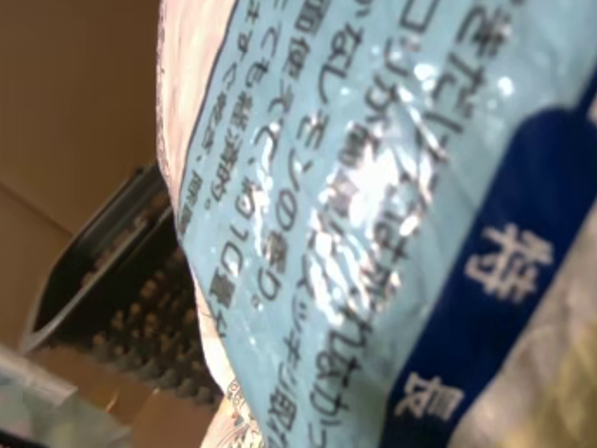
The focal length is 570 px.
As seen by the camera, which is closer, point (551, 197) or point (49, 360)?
point (551, 197)

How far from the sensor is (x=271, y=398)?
7.2cm

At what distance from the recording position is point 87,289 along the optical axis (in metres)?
0.513

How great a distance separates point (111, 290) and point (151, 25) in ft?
1.621

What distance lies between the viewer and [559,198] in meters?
0.051

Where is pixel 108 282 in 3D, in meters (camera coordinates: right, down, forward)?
(-0.163, 0.051, 0.517)

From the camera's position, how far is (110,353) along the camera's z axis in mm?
551

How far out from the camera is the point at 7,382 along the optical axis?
949 mm

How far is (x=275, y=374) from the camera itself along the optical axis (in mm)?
71

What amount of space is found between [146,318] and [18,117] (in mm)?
461

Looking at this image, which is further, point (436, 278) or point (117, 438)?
point (117, 438)

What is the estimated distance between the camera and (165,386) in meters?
0.585

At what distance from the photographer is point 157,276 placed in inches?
21.04

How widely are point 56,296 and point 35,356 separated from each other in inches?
13.50

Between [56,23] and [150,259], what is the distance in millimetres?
487

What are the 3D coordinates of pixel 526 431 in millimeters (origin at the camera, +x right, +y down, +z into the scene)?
(25, 23, 58)

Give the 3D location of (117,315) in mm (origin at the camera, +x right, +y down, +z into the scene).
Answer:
(-162, 83, 535)

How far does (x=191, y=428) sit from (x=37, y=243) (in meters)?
0.359

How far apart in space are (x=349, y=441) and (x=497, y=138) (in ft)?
0.124

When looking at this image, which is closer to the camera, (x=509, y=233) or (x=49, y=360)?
(x=509, y=233)

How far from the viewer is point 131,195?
763 mm
